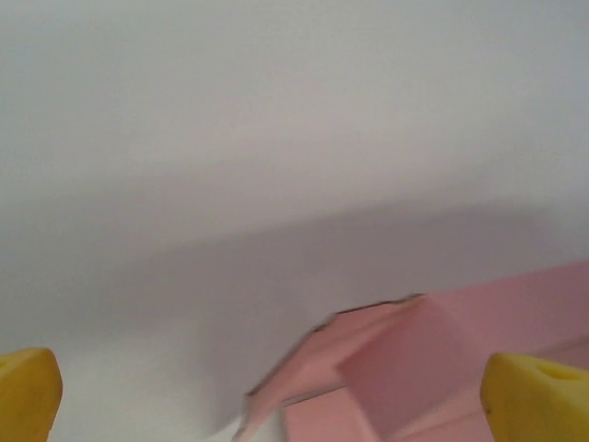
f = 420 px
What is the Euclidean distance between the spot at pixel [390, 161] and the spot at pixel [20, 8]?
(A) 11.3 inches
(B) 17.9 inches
(A) 11.3 inches
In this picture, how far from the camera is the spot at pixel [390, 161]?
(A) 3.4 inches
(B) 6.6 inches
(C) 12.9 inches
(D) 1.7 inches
(C) 12.9 inches
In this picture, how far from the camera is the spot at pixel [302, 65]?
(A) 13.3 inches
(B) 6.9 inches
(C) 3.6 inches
(A) 13.3 inches
